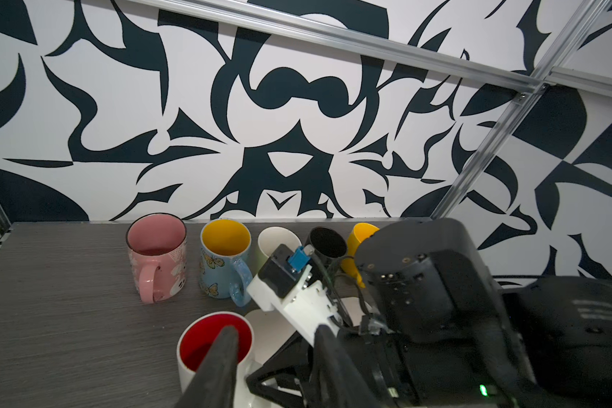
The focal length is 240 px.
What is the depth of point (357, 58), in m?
0.497
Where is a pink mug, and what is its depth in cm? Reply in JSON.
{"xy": [157, 234], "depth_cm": 41.6}
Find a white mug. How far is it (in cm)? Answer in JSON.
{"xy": [200, 333], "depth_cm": 28.4}
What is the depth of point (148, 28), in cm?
38.6
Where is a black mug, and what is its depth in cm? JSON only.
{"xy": [326, 240], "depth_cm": 52.4}
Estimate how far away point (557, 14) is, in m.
0.541
